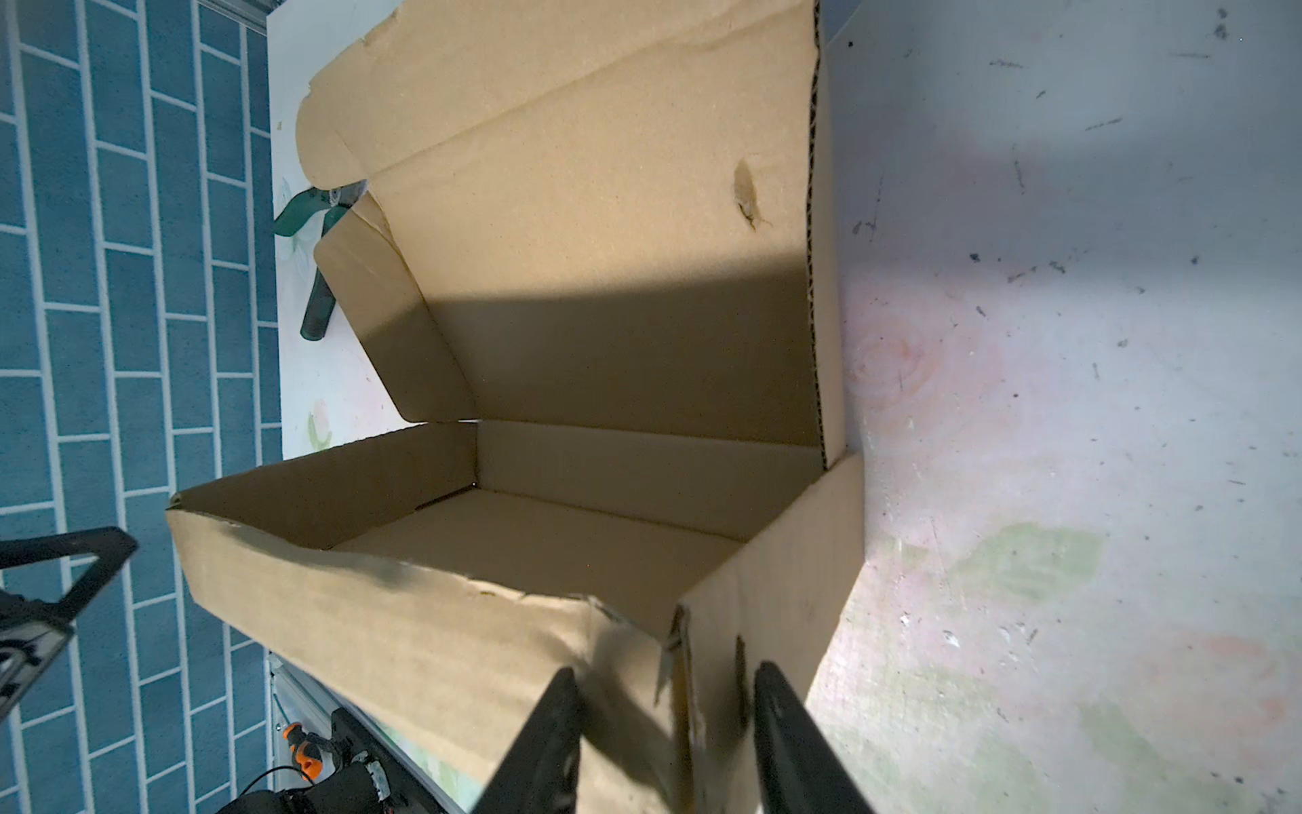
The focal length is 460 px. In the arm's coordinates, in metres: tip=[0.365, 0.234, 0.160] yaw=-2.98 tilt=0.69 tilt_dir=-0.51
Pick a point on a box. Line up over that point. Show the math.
Box: at (580, 261)
Going straight down, the gripper lands at: (660, 683)
Gap right in the picture ≈ -0.098 m
Gap up in the picture ≈ 0.113 m
Picture right, in the arm's axes = (cos(yaw), sin(yaw)) = (cos(-2.98), sin(-2.98)) = (-0.987, -0.161)
Picture up, in the arm's axes = (-sin(yaw), cos(yaw)) = (0.161, -0.987)
Move = gap right × picture right + gap up × picture up = -0.098 × (-0.987, -0.161) + 0.113 × (0.161, -0.987) = (0.115, -0.096) m
Target = tip + move = (0.365, 0.234) + (0.115, -0.096) = (0.480, 0.138) m
Distance to move = √(0.115² + (-0.096)²) = 0.150 m
Lined up before the move (within 0.02 m)? 0.150 ≥ 0.02, so no
